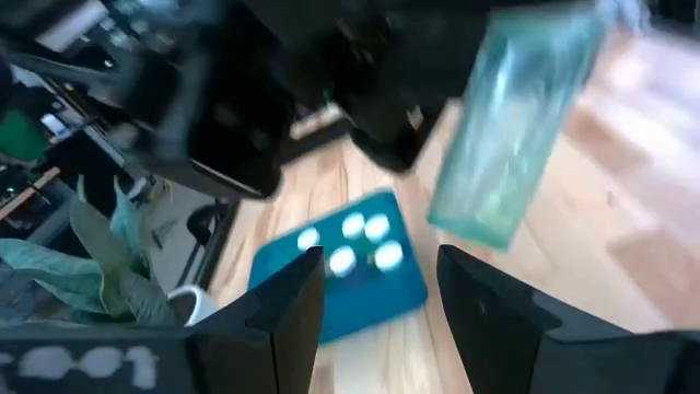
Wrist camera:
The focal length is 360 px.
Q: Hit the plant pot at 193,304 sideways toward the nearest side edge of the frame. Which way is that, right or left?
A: Left
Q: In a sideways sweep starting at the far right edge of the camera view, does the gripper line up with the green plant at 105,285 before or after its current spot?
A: After
